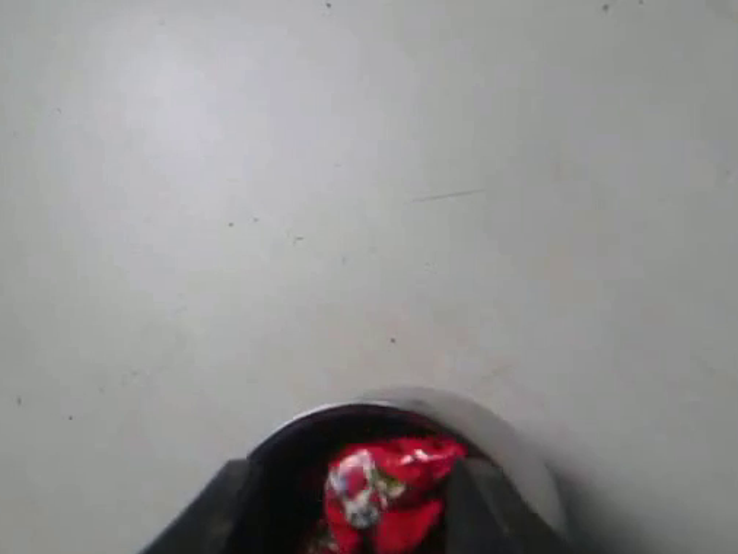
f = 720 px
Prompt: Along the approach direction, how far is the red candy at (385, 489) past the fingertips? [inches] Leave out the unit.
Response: 0.7

